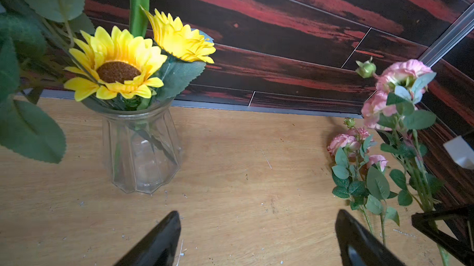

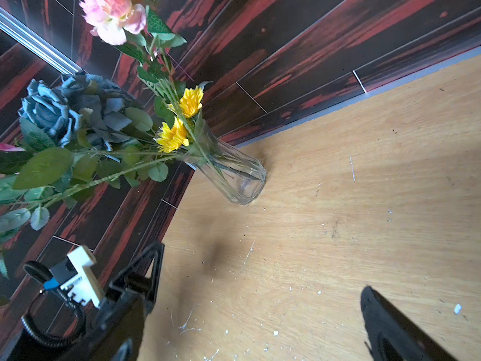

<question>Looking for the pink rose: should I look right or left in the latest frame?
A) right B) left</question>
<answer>B</answer>
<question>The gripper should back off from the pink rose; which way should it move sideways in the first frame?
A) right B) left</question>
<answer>B</answer>
